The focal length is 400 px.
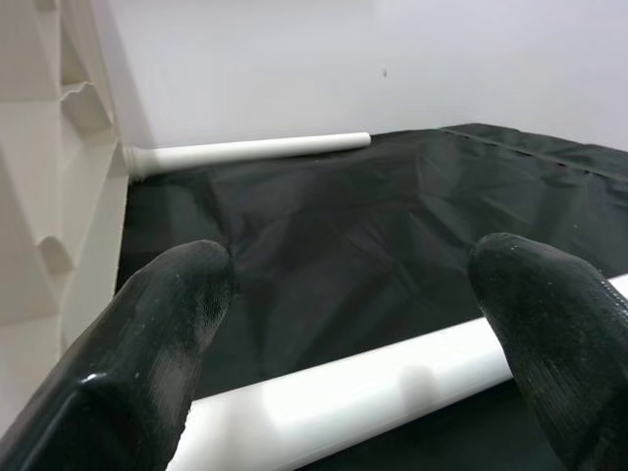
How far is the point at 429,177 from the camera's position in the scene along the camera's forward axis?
1.700 feet

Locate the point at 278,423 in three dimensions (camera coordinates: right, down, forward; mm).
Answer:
(-16, 74, 153)

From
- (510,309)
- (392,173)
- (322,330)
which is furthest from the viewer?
(392,173)

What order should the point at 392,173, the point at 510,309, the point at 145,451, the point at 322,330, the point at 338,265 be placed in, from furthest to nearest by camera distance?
the point at 392,173 > the point at 338,265 > the point at 322,330 > the point at 510,309 > the point at 145,451

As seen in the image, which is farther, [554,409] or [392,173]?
[392,173]

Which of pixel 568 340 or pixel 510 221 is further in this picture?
pixel 510 221

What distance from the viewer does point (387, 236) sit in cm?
36.3

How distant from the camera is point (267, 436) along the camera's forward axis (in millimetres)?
150

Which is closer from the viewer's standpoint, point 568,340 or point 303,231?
point 568,340

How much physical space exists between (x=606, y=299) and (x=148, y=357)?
0.073m

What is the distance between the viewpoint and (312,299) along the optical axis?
10.75 inches

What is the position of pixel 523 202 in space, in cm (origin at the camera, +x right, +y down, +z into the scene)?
(22.0, -3.1, 43.3)

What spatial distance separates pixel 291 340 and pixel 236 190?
301 millimetres

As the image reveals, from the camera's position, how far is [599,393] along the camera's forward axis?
0.196 ft

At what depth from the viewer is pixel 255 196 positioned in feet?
1.554

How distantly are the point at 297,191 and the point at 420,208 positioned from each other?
14.7 centimetres

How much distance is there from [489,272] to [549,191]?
435 mm

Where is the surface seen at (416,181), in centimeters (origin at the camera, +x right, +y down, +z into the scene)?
(12.2, -6.4, 50.8)

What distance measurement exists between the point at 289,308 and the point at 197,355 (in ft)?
0.616

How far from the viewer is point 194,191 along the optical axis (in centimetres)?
50.8

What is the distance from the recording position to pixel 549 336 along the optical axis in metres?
0.070

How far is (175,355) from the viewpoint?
66 millimetres
